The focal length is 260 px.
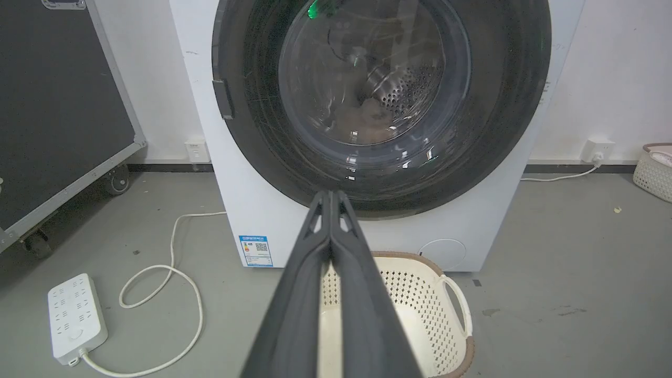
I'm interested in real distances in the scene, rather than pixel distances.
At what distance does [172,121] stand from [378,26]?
102.3 centimetres

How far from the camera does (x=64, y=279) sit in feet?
2.282

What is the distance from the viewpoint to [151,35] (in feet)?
2.964

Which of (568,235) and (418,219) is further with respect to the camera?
(568,235)

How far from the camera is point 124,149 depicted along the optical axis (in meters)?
1.016

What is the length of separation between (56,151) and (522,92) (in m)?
1.189

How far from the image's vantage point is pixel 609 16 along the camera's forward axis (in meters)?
0.781

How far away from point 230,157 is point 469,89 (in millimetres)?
438

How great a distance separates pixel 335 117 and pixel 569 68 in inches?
37.91

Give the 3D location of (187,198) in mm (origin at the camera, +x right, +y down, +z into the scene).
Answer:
(-590, 63, 1021)

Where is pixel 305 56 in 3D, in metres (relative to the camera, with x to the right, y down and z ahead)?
(-0.048, -0.209, 0.425)

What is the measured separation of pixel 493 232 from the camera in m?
0.572

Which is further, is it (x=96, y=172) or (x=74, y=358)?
(x=96, y=172)

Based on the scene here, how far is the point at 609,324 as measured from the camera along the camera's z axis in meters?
0.542

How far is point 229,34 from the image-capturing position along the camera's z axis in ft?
1.200

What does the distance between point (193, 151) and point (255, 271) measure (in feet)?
2.294

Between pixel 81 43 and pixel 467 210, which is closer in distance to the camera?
pixel 467 210

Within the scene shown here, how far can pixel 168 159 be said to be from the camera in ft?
3.863

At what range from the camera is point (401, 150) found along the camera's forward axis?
0.500 m

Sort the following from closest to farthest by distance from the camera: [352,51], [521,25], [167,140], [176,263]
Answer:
[521,25] → [352,51] → [176,263] → [167,140]

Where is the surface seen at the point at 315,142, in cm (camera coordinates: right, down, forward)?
(-3.7, -7.8, 50.2)

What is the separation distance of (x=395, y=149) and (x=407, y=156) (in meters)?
0.031

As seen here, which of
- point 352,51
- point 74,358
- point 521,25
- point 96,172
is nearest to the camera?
point 521,25
